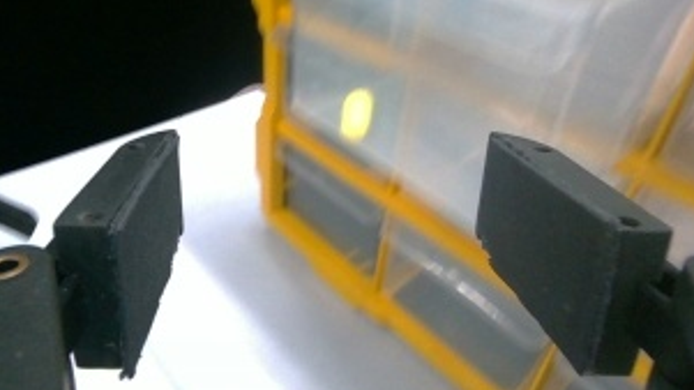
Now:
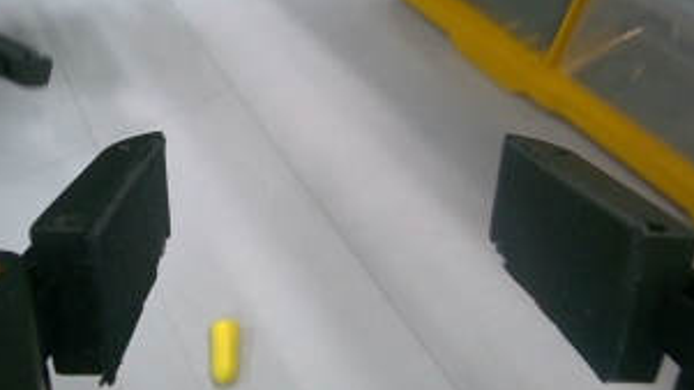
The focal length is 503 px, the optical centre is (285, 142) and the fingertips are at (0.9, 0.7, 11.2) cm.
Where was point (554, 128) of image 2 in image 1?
[384, 337]
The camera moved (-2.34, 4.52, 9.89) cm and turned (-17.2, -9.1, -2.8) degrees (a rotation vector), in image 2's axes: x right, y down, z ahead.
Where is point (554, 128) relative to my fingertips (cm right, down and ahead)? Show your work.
In image 1: (384, 337)
Lens distortion: small
With the camera's turn undone = (384, 337) rotated by (17.2, 9.1, 2.8) degrees = (455, 188)
Disparity in x = 455 - 554 = -99 px
Pixels from centre = 455 - 285 = 170 px
Depth = (focal length × move right - pixels from centre × move ahead) / disparity = (503 × (-2.34) - 170 × 9.89) / (-99) = (-1177.02 - 1681.3) / (-99) = -2858.32 / (-99) = 28.9 cm
Right of the camera = (x - centre x) × depth / focal length = (554 - 285) × 28.9 / 503 = 15.5 cm
Down from the camera = (y - centre y) × depth / focal length = (128 - 142) × 28.9 / 503 = -0.8 cm
Offset = (right, down, depth) - fingertips = (15.5, -0.8, 28.9) - (0.9, 0.7, 11.2) = (14.6, -1.5, 17.7) cm
Between the fingers? no
